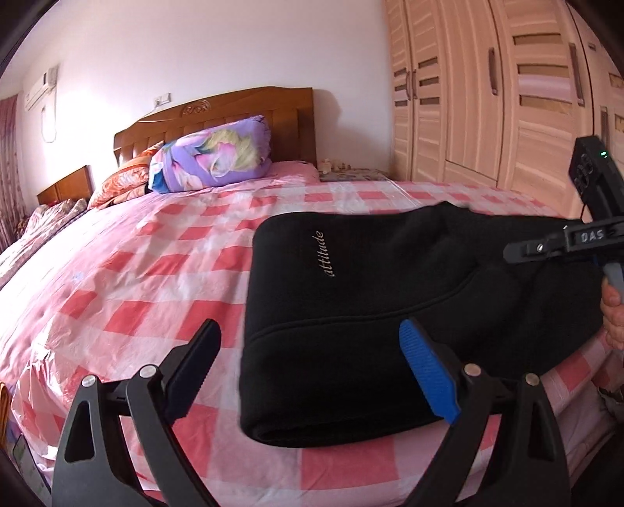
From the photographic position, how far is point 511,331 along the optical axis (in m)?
0.115

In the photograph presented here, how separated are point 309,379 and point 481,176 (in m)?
1.025

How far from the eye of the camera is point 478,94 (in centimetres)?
61.8

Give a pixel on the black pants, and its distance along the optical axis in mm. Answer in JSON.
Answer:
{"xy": [371, 312], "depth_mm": 147}

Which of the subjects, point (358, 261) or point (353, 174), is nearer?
point (358, 261)

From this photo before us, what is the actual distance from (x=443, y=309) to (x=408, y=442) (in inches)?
3.48

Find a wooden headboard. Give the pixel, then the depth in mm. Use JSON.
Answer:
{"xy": [218, 117], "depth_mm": 1416}

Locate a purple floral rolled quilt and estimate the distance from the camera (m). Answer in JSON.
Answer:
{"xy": [211, 156], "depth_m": 1.043}

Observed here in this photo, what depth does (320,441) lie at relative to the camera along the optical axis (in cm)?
9.7

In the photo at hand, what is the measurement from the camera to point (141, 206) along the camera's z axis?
2.950 feet

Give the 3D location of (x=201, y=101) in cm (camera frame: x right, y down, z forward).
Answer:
(-81.9, -116.9, 138.2)

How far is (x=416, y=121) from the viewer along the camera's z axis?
119.9 cm

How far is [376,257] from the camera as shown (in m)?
0.204

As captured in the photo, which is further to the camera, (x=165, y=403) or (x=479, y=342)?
(x=479, y=342)

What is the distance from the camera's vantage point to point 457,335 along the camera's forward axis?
121mm

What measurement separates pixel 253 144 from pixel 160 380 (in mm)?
1192

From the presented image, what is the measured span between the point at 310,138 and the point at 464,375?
1.750 meters

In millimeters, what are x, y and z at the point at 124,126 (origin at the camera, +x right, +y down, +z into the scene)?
(-1658, -1177, 1421)

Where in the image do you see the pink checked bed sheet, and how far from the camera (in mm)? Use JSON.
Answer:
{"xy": [137, 273], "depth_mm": 252}

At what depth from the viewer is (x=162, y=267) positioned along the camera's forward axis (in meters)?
0.264

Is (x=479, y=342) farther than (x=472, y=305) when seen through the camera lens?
No

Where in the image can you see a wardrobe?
[488, 86]
